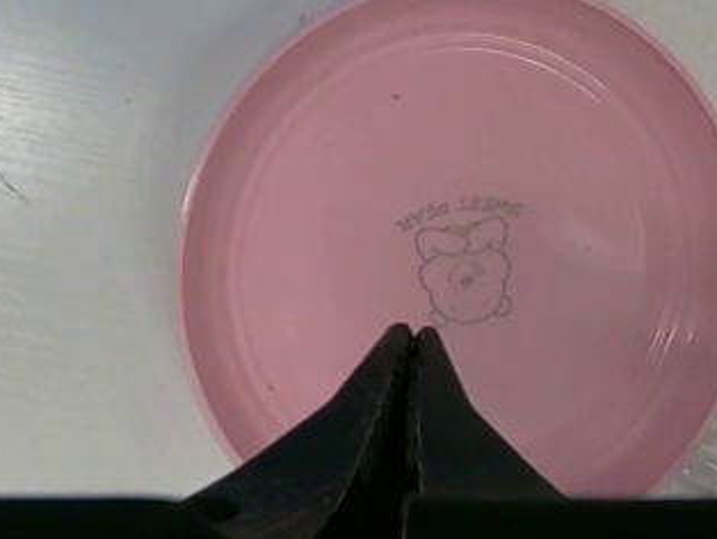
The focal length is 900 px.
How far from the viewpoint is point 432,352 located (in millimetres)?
132

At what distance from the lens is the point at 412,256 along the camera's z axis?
0.311 metres

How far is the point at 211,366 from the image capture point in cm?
29.2

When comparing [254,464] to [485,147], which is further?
[485,147]

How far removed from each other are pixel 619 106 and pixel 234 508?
0.268 metres

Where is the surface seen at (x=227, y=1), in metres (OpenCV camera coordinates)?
(-0.042, -0.087, 0.293)

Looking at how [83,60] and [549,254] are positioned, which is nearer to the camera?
[83,60]

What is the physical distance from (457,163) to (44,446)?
16.4cm

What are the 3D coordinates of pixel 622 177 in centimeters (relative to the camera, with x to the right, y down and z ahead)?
(9.6, -3.4, 31.9)

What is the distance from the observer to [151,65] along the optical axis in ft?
0.956

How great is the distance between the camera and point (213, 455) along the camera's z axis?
308mm

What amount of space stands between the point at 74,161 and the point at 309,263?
0.267 ft

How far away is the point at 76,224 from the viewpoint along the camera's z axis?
29.3cm

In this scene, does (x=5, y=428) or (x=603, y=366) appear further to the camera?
(x=603, y=366)

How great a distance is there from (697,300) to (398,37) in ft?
0.477

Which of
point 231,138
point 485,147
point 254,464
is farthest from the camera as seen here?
point 485,147

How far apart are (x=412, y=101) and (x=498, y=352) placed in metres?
0.094

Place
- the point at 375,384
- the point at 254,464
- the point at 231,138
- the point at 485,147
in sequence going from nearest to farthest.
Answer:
1. the point at 254,464
2. the point at 375,384
3. the point at 231,138
4. the point at 485,147

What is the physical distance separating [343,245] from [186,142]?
2.42 inches

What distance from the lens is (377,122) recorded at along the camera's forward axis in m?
0.304

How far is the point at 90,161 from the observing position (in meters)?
0.292

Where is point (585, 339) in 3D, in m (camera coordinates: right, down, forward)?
(0.084, 0.026, 0.325)

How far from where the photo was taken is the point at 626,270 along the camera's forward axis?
325 mm
